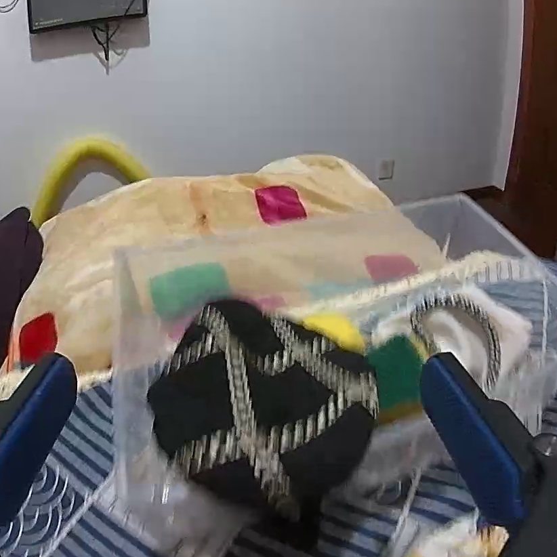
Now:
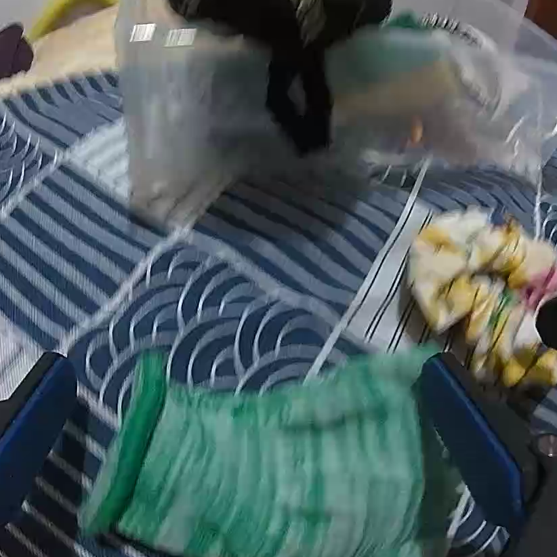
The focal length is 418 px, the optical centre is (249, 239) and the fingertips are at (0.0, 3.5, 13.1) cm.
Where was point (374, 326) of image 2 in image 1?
out of view
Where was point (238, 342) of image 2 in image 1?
out of view
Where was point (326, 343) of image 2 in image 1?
out of view
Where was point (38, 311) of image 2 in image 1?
out of view
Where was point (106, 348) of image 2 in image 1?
out of view
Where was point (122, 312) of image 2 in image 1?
out of view
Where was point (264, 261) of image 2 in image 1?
out of view
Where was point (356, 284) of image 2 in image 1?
out of view
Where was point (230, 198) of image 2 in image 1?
[244, 546]
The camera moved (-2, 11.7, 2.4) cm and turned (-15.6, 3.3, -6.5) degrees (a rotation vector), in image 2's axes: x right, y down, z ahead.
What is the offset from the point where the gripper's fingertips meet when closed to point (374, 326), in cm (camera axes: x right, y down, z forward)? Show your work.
In image 1: out of view, so can't triangulate
Depth by eye: about 14.9 cm
Right of the camera: about 4.7 cm
Down from the camera: about 3.3 cm
From the fingertips = (right, down, depth) - fingertips = (4.7, 3.3, 14.9) - (0.0, 3.5, 13.1) = (4.7, -0.2, 1.8) cm
Between the fingers? no
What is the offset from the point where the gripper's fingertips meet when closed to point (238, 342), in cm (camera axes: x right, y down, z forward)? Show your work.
In image 1: out of view, so can't triangulate
Depth by eye: about 14.0 cm
Right of the camera = (x - centre x) * depth / focal length = (238 - 249) * 14.0 / 418 = -0.4 cm
Down from the camera = (y - centre y) * depth / focal length = (342 - 239) * 14.0 / 418 = 3.4 cm
From the fingertips = (right, down, depth) - fingertips = (-0.4, 3.4, 14.0) - (0.0, 3.5, 13.1) = (-0.4, -0.1, 0.9) cm
Between the fingers? maybe
